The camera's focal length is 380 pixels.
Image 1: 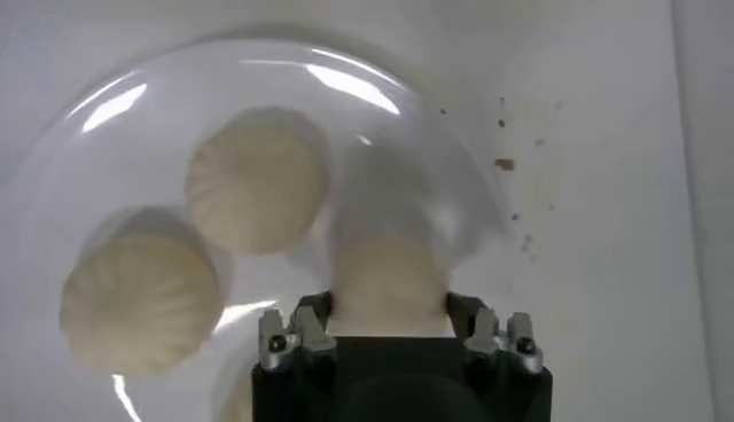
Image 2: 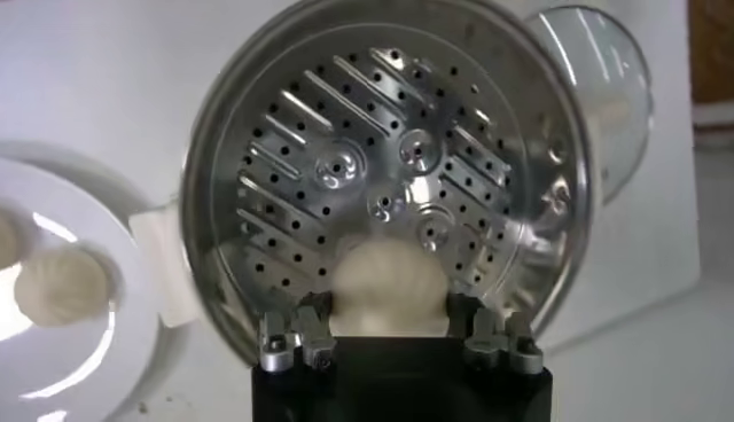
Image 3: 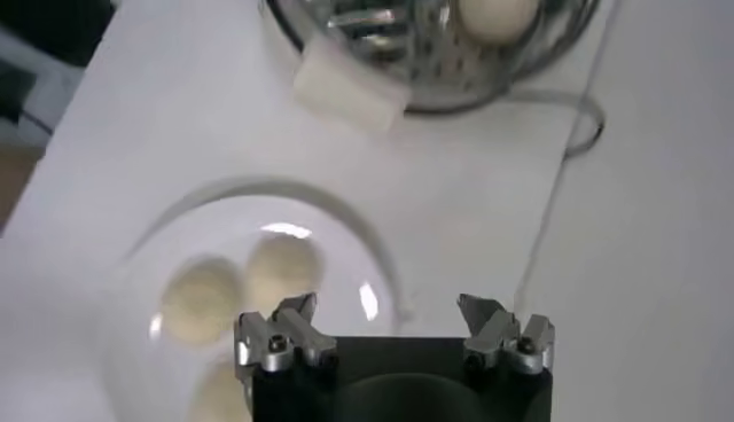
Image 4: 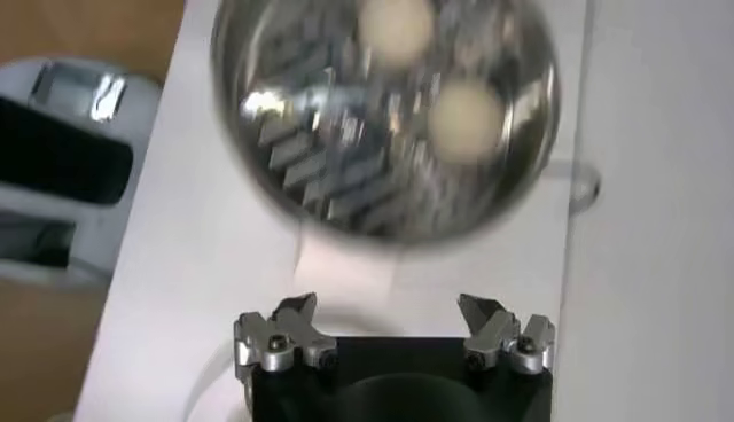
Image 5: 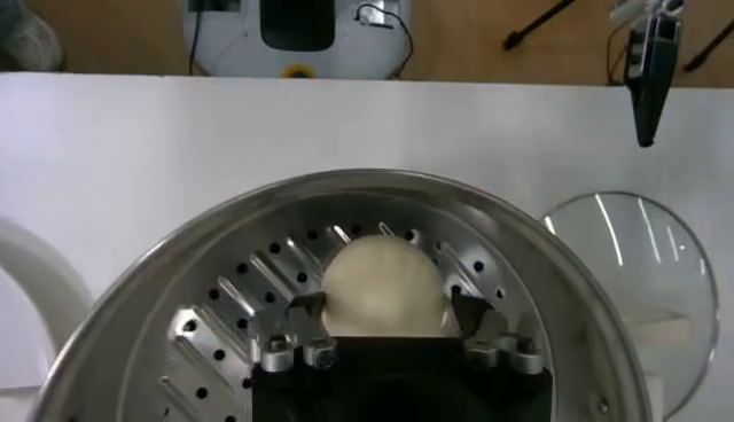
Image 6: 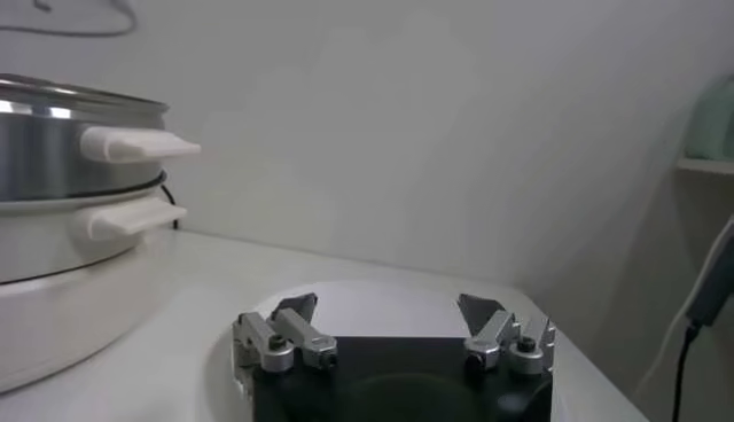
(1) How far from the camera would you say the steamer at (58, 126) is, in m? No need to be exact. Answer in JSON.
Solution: {"answer_m": 0.25}
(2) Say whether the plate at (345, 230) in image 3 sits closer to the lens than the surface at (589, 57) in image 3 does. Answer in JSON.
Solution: {"answer": true}
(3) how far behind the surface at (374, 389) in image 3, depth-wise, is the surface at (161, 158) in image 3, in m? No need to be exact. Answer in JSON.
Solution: {"answer_m": 0.26}
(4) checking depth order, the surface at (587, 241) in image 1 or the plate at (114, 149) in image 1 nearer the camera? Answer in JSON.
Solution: {"answer": "plate at (114, 149) in image 1"}
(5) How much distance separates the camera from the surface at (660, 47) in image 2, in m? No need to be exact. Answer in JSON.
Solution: {"answer_m": 0.52}
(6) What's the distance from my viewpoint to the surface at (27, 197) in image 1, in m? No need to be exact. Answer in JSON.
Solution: {"answer_m": 0.25}
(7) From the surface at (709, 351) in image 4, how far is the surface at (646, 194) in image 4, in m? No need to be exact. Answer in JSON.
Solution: {"answer_m": 0.25}
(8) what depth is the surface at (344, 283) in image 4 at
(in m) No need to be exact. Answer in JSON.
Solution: {"answer_m": 0.48}
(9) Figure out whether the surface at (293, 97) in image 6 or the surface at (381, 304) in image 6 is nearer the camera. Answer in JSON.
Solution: {"answer": "surface at (381, 304) in image 6"}
